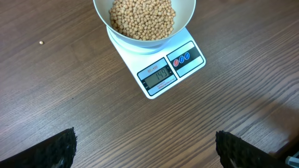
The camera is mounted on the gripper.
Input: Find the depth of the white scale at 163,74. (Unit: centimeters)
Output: 31.4 cm
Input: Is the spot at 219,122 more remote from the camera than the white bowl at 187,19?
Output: yes
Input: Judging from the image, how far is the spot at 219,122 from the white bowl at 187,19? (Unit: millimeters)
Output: 229 mm
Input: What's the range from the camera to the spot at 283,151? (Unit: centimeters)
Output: 33.9 cm
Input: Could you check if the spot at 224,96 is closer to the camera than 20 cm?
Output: no
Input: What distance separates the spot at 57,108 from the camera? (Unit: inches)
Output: 12.0 in
